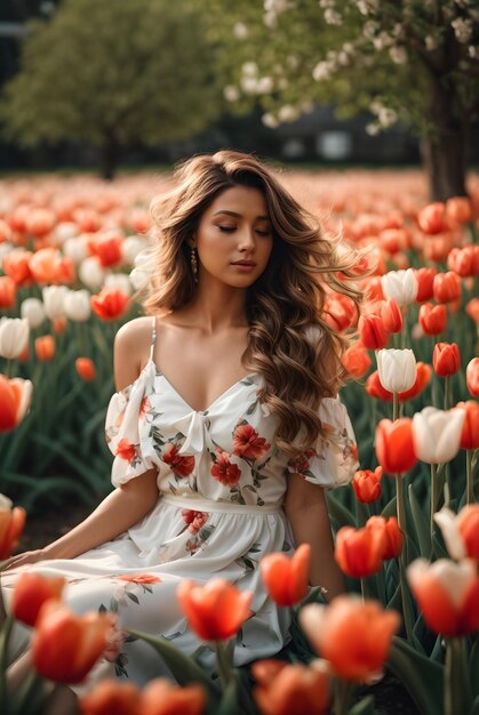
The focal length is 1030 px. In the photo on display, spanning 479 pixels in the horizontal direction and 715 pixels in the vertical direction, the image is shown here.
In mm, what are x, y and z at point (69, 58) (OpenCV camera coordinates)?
(-3963, -6955, 24062)

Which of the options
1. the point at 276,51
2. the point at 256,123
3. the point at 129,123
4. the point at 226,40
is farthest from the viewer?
the point at 256,123

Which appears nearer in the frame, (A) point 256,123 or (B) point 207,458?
(B) point 207,458

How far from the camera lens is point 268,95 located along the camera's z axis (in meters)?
9.62

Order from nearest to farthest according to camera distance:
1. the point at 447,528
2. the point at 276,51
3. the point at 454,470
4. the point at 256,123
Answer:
the point at 447,528 → the point at 454,470 → the point at 276,51 → the point at 256,123

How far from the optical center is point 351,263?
3066mm

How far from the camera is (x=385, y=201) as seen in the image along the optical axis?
8398mm

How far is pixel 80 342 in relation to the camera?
452 cm

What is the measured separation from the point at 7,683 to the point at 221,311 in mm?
1302

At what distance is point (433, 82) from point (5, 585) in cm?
505

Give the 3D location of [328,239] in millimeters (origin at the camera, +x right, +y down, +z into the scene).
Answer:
(256, -340, 2975)

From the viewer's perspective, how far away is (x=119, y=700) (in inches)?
56.1

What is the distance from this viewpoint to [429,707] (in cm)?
203

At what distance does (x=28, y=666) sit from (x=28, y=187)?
11.3 metres

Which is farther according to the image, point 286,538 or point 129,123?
point 129,123

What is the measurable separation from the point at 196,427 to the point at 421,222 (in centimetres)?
208

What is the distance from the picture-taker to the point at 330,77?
8.33 meters

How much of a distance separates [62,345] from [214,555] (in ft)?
7.74

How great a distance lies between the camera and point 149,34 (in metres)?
23.9

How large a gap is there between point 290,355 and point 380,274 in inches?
56.9

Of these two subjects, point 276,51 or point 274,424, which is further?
point 276,51

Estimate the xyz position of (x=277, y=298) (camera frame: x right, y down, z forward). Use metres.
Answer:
(0.11, -0.16, 2.88)

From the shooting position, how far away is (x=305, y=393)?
8.93 ft
